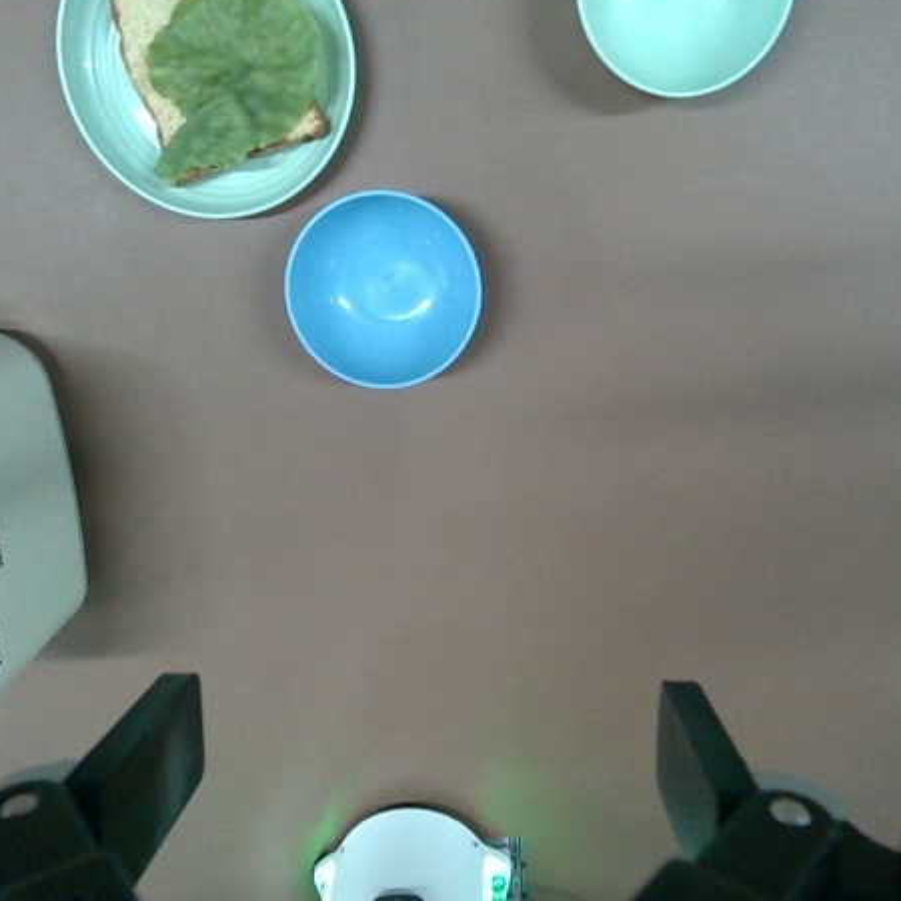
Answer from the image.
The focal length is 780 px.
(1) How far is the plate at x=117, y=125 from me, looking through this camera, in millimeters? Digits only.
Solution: 540
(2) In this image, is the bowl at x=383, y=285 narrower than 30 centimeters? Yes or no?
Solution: yes
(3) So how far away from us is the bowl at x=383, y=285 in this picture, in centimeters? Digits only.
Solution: 58.2
